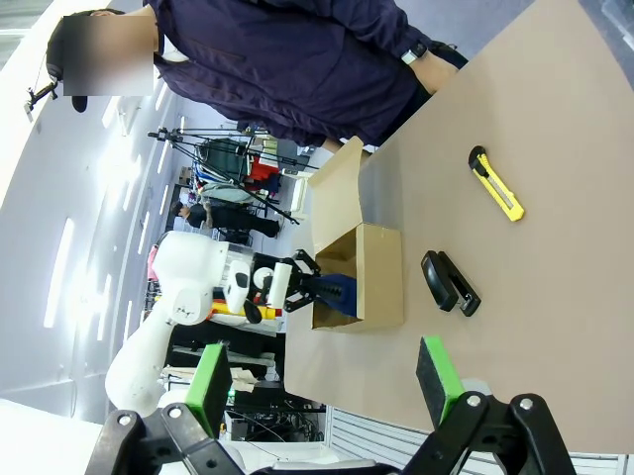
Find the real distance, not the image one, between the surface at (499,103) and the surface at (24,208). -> The vector from the surface at (499,103) to the surface at (24,208) has a length of 3174mm.
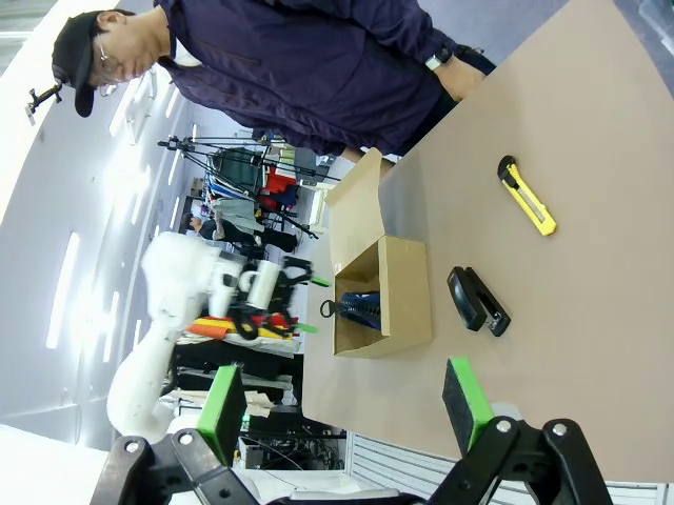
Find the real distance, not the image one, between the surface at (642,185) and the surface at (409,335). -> The vector from the surface at (642,185) to the surface at (409,335) has a length of 413mm.
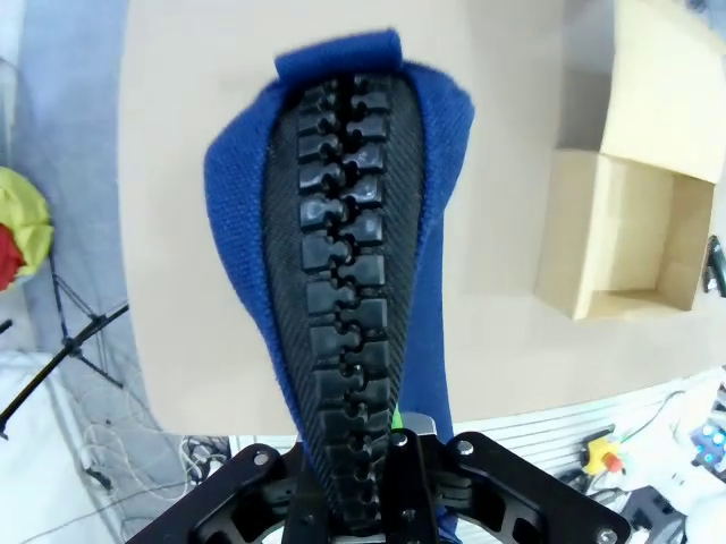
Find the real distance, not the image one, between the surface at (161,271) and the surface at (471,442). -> The vector from the surface at (161,271) to the surface at (471,442) has a length of 387mm.
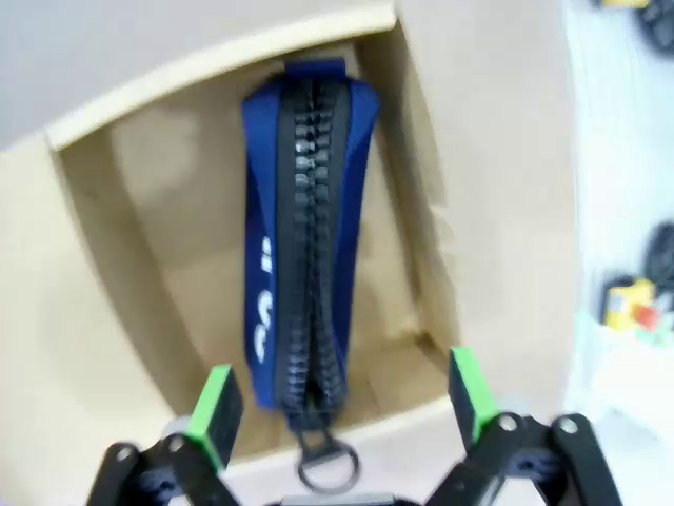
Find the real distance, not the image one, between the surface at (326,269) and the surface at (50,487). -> The vector from the surface at (326,269) to the surface at (50,487) has a length of 277mm.
